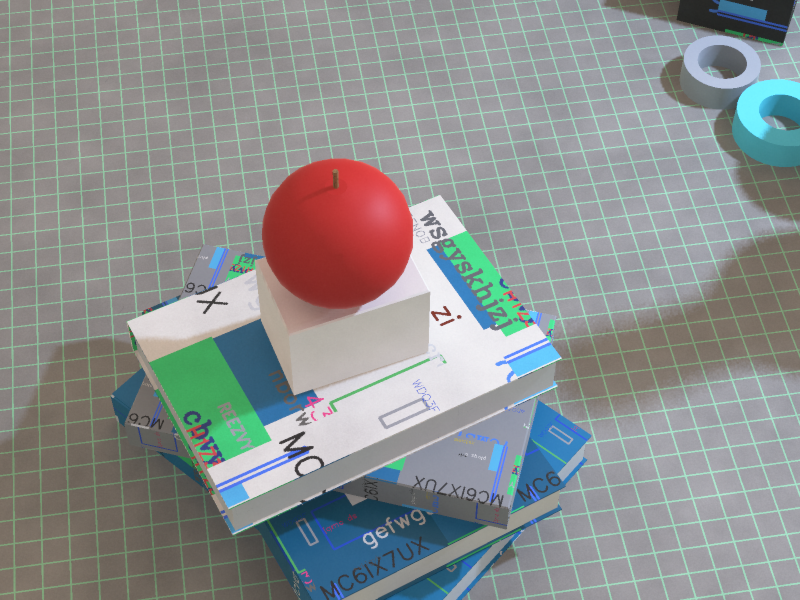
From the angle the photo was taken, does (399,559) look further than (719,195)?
No

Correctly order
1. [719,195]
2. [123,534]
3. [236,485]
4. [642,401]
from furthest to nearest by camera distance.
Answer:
1. [719,195]
2. [642,401]
3. [123,534]
4. [236,485]

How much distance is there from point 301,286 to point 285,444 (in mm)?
88

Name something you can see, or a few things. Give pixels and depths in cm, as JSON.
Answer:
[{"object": "book", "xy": [350, 418], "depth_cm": 75.8}]

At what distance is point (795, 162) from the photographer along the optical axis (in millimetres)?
987

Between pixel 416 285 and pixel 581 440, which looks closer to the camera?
pixel 416 285

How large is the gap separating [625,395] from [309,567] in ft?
0.732

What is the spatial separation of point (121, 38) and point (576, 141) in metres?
0.316

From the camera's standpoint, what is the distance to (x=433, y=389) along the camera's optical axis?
769mm

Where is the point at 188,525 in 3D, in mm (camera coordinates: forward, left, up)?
(829, 112, -119)

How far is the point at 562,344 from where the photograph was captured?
0.903 meters

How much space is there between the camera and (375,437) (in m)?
0.751

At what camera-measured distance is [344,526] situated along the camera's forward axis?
0.774 metres

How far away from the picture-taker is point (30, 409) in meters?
0.874

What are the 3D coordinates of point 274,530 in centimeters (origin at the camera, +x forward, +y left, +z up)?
(77.2, 6.2, -11.4)

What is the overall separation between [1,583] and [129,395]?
11.9 cm

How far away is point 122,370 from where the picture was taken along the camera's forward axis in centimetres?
89.1

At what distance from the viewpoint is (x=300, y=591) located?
0.762 metres
